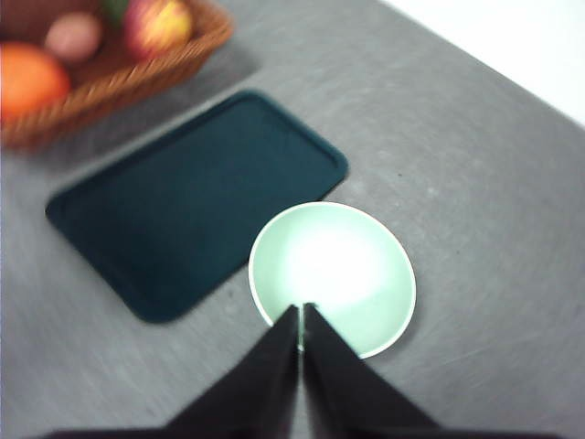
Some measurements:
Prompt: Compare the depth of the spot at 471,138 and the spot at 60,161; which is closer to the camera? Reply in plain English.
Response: The closer one is the spot at 60,161.

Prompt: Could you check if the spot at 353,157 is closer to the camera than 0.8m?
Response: yep

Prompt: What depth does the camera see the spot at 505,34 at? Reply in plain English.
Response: Its depth is about 0.590m.

